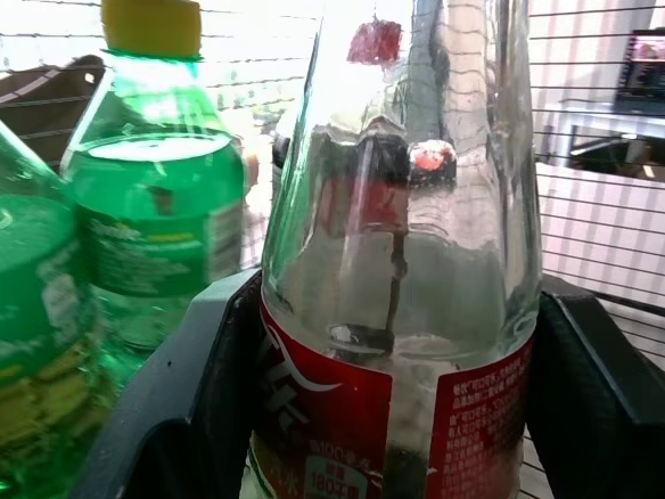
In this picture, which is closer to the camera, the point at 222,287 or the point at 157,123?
the point at 222,287

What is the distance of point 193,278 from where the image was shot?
6.45 inches

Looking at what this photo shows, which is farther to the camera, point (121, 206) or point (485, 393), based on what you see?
point (121, 206)

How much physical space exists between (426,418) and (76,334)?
0.116 m

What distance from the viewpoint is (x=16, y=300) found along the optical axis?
0.378 feet

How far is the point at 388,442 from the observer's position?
0.210 ft

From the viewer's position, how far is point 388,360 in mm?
64

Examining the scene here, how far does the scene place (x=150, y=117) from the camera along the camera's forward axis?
149 mm

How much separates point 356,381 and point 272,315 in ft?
0.057

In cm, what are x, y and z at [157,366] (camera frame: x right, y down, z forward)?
(-2.5, 1.7, 6.5)

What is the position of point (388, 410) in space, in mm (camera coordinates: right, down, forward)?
(8, 23, 63)

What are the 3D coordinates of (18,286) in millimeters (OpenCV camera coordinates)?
(-80, 9, 115)

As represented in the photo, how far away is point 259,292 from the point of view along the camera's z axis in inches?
3.21

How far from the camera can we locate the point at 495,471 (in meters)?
0.070

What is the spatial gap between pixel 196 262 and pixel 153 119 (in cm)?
5.1

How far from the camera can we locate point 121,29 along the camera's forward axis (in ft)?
0.450

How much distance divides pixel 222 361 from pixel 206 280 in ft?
0.351

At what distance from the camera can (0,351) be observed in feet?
0.377

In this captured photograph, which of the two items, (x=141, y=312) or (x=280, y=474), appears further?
(x=141, y=312)

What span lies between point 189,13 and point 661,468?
0.532ft
